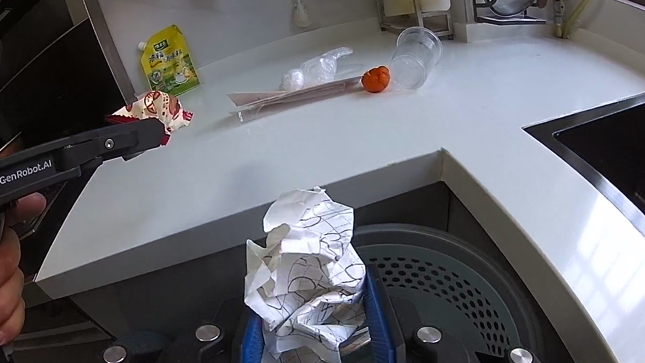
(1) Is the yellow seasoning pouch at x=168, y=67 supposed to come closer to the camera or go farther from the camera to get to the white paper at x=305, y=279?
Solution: closer
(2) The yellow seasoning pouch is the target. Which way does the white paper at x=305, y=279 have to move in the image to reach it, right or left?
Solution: left
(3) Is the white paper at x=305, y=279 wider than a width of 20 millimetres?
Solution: Yes.
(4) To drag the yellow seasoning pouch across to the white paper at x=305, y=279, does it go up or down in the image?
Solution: down
